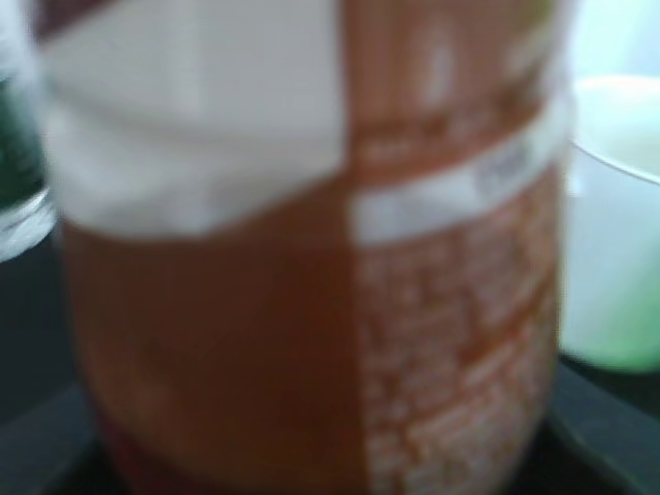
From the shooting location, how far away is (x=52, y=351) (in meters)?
0.188

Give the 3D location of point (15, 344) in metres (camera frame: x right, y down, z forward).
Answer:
(-0.117, 0.043, 0.189)

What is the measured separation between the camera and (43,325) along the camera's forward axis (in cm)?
19.5

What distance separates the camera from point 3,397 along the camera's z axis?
17.5 cm

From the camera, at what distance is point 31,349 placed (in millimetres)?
188

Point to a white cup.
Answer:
[619, 226]

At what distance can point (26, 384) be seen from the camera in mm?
179

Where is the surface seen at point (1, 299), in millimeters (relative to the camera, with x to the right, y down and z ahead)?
(-132, 28, 203)

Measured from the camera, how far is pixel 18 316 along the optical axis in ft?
0.649

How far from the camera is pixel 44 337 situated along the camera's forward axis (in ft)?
0.628

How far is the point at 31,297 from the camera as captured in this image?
20.4cm
